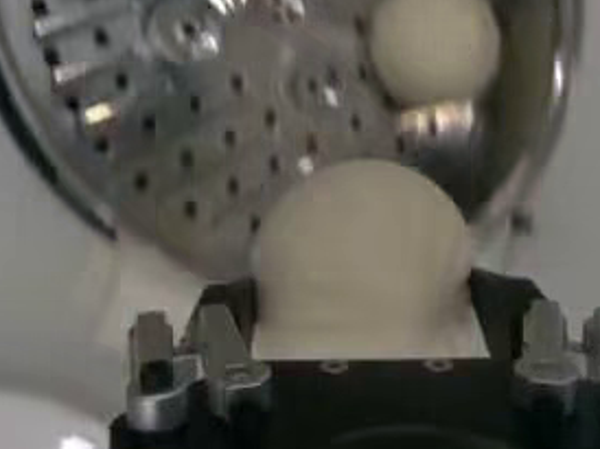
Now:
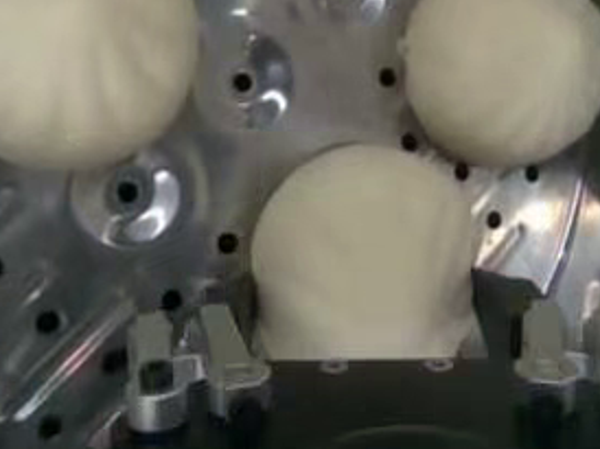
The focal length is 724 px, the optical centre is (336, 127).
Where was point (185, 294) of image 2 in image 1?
[203, 105]
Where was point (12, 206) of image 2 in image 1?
[125, 7]
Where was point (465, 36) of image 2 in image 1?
[415, 6]
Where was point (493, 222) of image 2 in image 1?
[400, 136]
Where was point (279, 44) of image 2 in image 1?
out of view
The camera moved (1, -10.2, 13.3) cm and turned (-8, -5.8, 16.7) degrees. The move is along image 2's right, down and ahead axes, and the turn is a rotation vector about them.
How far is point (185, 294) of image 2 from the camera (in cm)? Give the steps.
Match in image 1: (203, 105)
Lens distortion: small
Corrected for the turn = (203, 105) rotated by (8, 5.8, -16.7) degrees = (260, 34)
Disparity in y = 34 - 294 = -260 px
Pixels from centre = 34 - 127 = -93 px
Depth = (focal length × move down - pixels from centre × move ahead) / disparity = (724 × (-10.2) - (-93) × 13.3) / (-260) = (-7384.8 - (-1236.9)) / (-260) = -6147.9 / (-260) = 23.6 cm
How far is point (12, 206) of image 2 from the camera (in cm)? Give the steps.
Match in image 1: (125, 7)
Lens distortion: small
Corrected for the turn = (125, 7) rotated by (8, 5.8, -16.7) degrees = (157, -38)
Disparity in y = -38 - 206 = -244 px
Pixels from centre = -38 - 127 = -165 px
Depth = (focal length × move down - pixels from centre × move ahead) / disparity = (724 × (-10.2) - (-165) × 13.3) / (-244) = (-7384.8 - (-2194.5)) / (-244) = -5190.3 / (-244) = 21.3 cm
